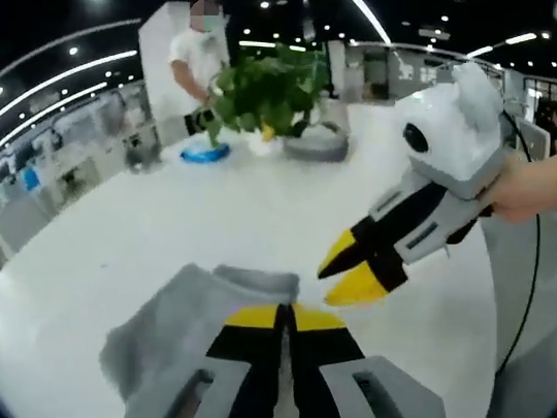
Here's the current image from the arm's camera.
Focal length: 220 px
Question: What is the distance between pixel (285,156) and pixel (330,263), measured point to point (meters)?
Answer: 0.480m

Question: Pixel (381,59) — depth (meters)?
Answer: About 4.172m.

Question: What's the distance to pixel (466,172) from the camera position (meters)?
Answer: It's roughly 0.091m from the lens.

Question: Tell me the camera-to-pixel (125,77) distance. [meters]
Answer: 2.972m, roughly.

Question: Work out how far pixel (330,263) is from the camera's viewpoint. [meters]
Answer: 0.178m or so.

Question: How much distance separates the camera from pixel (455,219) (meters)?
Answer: That's 0.108m.

